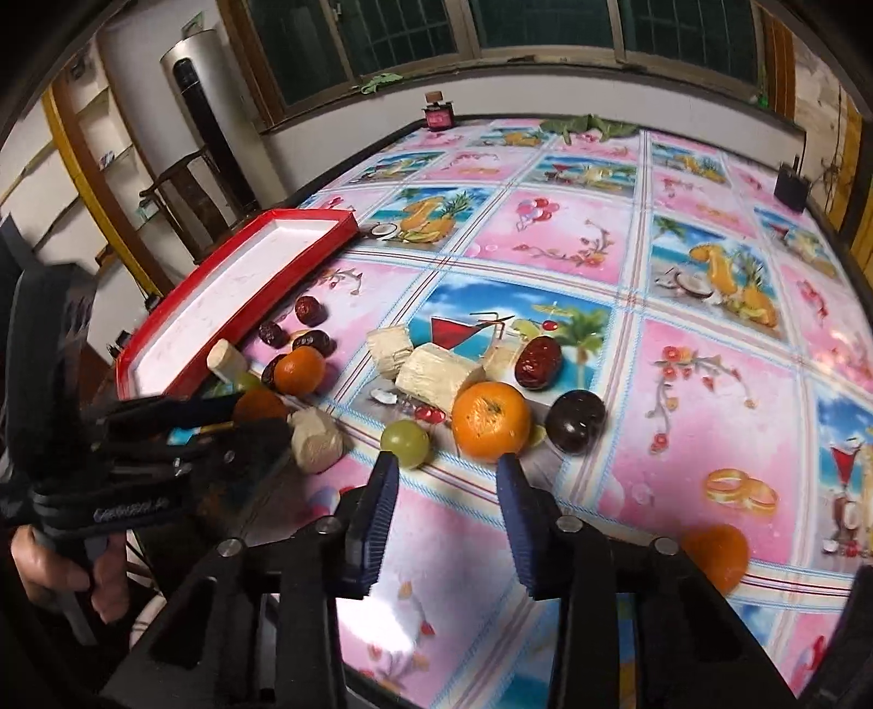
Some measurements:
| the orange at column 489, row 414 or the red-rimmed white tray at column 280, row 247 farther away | red-rimmed white tray |
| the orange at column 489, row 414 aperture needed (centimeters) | 3.4 |
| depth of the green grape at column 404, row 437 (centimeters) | 15.0 |
